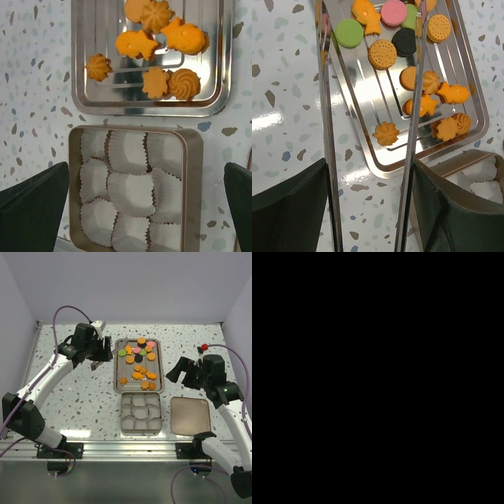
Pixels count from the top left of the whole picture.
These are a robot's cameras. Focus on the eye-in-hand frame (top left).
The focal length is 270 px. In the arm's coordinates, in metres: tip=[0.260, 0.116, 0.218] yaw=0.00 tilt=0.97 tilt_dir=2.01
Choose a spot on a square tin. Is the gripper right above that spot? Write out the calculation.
Square tin: pixel (192, 193)
Spot straight below the gripper: (237, 146)
Error right in the image ≈ -0.045 m
Error up in the image ≈ -0.056 m
Image right, in the arm's axes = (cos(yaw), sin(yaw)) = (cos(0.00), sin(0.00)) = (1.000, 0.000)
Image up, in the arm's axes = (-sin(yaw), cos(yaw)) = (0.000, 1.000)
Move = error right * image right + error up * image up = -0.045 * (1.000, 0.000) + (-0.056) * (0.000, 1.000) = (-0.045, -0.056) m
New position = tip + move = (0.260, 0.116) + (-0.045, -0.056) = (0.215, 0.060) m
Distance to move = sqrt((-0.045)^2 + (-0.056)^2) = 0.072 m
Lined up (within 0.02 m)? 0.072 >= 0.02, so no
